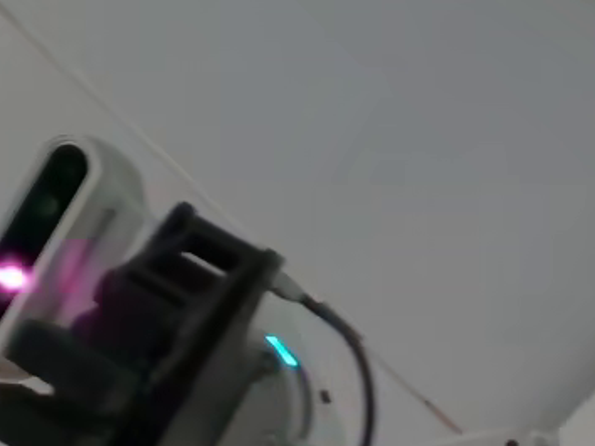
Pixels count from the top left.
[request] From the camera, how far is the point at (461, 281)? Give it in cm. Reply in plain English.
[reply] It's 80.2cm away.
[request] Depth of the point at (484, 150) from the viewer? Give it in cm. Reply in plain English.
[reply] The camera is 79.6cm from the point at (484, 150).
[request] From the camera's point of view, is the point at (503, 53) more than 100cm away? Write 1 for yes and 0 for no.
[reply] 0
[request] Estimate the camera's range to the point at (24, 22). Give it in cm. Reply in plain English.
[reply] The camera is 75.8cm from the point at (24, 22).
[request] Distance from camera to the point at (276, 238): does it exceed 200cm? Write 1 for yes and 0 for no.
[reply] 0
